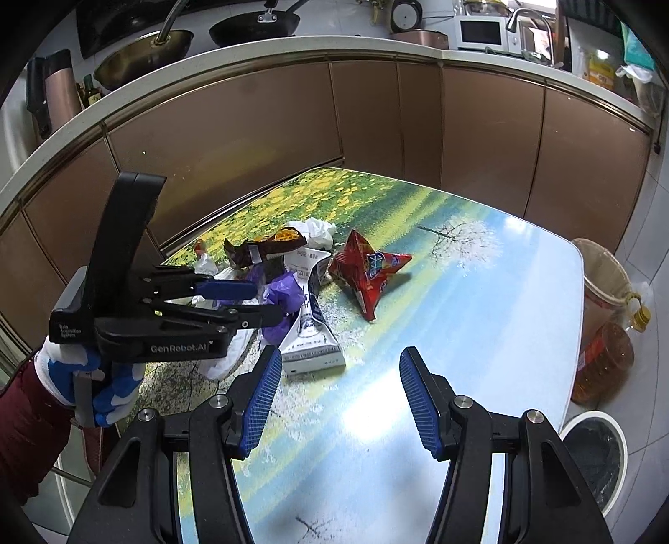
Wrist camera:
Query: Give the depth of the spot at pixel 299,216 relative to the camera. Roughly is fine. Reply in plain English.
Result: Approximately 414 mm.
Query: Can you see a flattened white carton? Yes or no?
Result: yes
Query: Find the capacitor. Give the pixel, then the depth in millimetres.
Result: This photo doesn't show any capacitor.
